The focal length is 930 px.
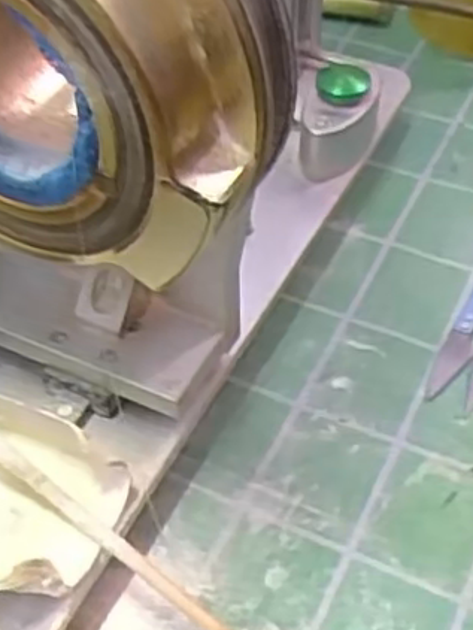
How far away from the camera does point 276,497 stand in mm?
317

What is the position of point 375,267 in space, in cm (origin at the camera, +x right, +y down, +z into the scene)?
(5.8, -1.9, 39.0)

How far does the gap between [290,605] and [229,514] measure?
38mm

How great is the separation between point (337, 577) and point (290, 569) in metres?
0.015

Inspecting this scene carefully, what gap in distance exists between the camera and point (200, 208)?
214mm

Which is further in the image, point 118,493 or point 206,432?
point 206,432

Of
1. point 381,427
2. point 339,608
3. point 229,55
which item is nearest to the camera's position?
point 229,55

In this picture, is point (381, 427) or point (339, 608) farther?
point (381, 427)

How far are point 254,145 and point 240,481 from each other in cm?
14.0

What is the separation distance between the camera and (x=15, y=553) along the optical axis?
0.280 m

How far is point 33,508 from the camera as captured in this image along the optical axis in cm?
29.0

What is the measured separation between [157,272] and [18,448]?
0.297ft

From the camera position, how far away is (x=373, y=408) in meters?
0.341

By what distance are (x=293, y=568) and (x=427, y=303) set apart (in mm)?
129

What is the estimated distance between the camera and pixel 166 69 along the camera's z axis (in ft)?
0.709

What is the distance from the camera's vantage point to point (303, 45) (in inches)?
17.67

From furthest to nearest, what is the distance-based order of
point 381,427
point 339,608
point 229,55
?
point 381,427, point 339,608, point 229,55

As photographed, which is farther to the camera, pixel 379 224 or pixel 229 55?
pixel 379 224

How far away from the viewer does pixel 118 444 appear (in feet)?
1.010

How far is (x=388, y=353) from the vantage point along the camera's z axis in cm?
35.9

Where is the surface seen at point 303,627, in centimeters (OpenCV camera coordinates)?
(2.0, 9.6, 28.6)

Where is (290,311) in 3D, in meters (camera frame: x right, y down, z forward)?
(0.021, -0.001, 0.375)

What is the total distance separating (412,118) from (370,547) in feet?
0.763
